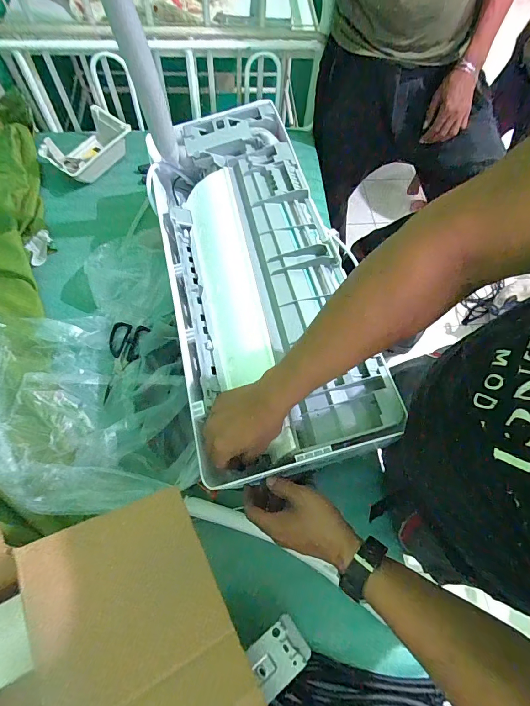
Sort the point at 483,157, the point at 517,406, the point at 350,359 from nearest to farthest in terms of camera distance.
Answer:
the point at 517,406 → the point at 350,359 → the point at 483,157

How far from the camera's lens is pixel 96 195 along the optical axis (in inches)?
36.57

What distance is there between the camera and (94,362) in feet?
2.420

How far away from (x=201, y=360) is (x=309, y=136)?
0.856 m

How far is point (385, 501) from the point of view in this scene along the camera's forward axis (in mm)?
538

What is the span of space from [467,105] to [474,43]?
11.6 centimetres

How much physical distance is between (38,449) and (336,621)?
0.580 metres

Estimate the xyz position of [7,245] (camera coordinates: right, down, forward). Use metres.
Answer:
(-0.572, -0.239, 0.813)

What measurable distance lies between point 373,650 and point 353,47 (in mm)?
1209

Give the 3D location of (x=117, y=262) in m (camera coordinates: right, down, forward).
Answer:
(-0.301, -0.184, 0.743)

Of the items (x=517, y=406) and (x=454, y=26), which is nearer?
(x=517, y=406)

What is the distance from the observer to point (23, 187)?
2.911ft

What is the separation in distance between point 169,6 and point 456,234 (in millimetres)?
1328

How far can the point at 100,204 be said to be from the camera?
92.6 centimetres

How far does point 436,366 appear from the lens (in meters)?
0.416

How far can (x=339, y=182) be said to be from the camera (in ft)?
3.673

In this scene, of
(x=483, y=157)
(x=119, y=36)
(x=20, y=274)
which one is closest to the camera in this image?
(x=119, y=36)

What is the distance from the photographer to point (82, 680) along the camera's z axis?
0.324 m

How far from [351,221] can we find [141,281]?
1.414 metres

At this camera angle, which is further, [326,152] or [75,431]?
[326,152]

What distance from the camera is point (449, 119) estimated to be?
863 mm

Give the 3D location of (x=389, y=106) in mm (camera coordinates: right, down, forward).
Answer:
(318, -630, 931)

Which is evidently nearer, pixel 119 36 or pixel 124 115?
pixel 119 36
